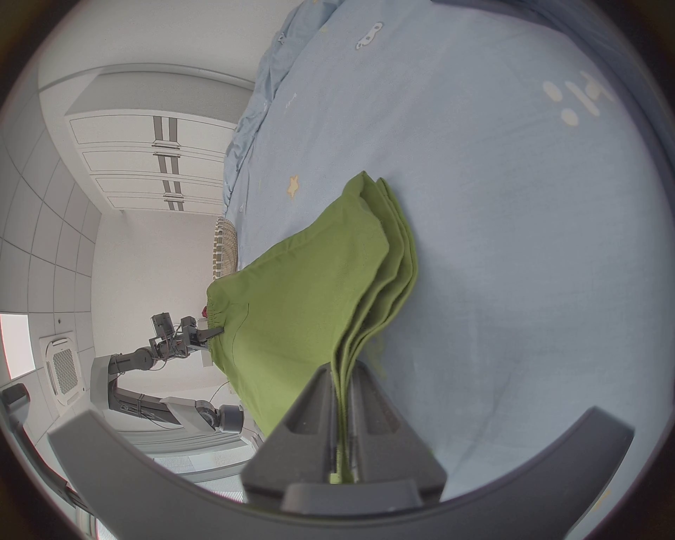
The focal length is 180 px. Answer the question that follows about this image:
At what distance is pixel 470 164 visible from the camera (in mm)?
77

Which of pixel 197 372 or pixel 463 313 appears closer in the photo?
pixel 463 313

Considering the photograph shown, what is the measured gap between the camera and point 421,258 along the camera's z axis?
4.00 inches

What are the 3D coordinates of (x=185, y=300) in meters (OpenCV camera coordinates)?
(-2.742, 0.541, 2.691)

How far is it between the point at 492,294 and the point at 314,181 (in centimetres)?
20.2

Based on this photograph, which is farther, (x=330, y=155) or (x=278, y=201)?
(x=278, y=201)

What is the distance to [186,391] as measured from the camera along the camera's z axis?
2.244m

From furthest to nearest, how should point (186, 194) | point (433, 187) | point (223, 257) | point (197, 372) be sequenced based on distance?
point (197, 372) → point (186, 194) → point (223, 257) → point (433, 187)

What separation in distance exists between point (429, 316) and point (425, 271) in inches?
1.02

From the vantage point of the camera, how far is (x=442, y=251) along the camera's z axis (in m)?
0.092

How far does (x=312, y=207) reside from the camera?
20.4 centimetres

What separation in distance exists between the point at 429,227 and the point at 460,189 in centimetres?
2.8

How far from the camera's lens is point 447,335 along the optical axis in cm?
8.8

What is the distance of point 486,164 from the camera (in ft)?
0.229

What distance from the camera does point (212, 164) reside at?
4.170ft

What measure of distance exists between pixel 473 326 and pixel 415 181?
0.302ft

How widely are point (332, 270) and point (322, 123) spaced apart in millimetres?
194

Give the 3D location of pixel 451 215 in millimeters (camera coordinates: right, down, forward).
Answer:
(63, -30, 88)

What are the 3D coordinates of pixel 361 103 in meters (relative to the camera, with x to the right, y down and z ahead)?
(0.024, -0.165, 0.141)

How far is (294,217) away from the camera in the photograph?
0.240 meters

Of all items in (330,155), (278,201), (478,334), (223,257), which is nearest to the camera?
(478,334)

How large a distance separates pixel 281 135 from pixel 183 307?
3.668m
